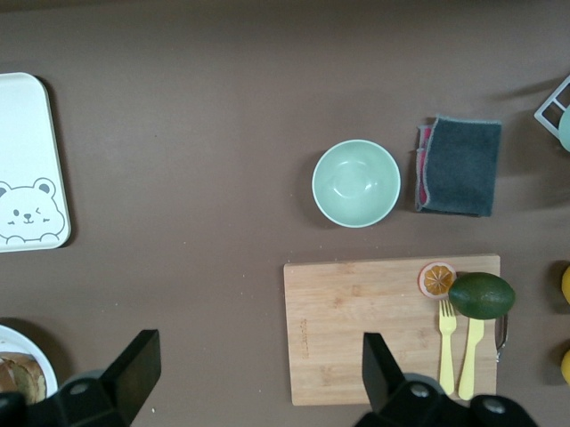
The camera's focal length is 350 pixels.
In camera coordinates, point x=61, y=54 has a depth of 0.51m.
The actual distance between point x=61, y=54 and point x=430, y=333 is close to 0.70m.
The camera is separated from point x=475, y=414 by 0.09m.
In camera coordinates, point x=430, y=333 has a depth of 0.54m.
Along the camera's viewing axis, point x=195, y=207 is 0.53m out.
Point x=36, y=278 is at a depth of 0.56m.
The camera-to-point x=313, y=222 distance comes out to 0.53m.
